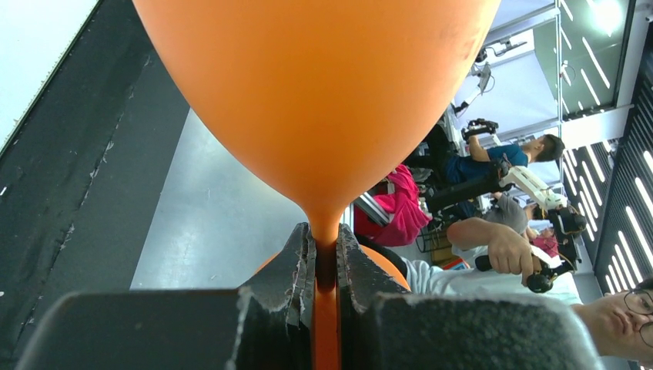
Q1. Check whether the distance from the camera to point <522, 38> is below 59 inches. Reply YES or NO.
A1. NO

Q2. I want to know how far point <201, 219> is from point <522, 38>.
A2. 137.3 inches

Q3. In this picture, how far from the camera is point <537, 128>?
A3. 151.4 inches

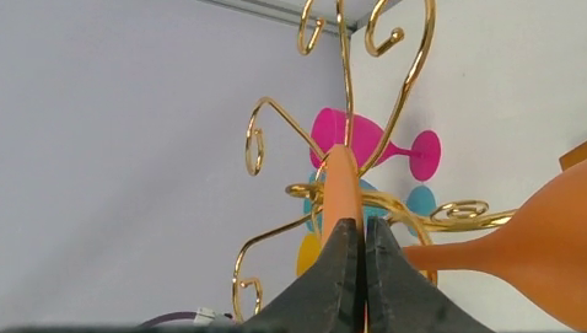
Q4. Check whether the distance from the camera to point <3, 254> is below 70 inches. Reply YES or NO.
A4. YES

Q5. I want to know how far point <473, 181> is from point <254, 70>.
A5. 19.6 inches

Q6. In this picture, how far from the camera is point <532, 183>?
A6. 22.0 inches

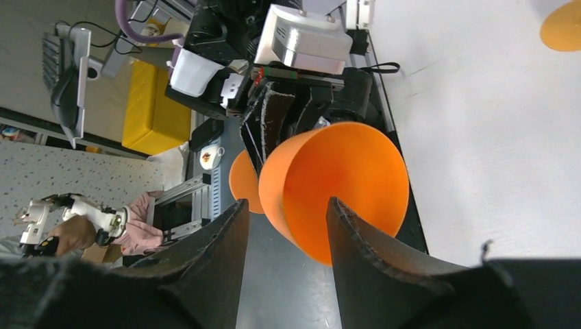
Q7. Check whether the distance from the camera to point <138, 305> is below 5 inches. Reply YES or NO.
A7. YES

Q8. I want to know how far point <140, 237> is from point <528, 199>.
A8. 34.5 inches

Q9. In this picture, how far from the camera is point <360, 246>?
A9. 3.4 inches

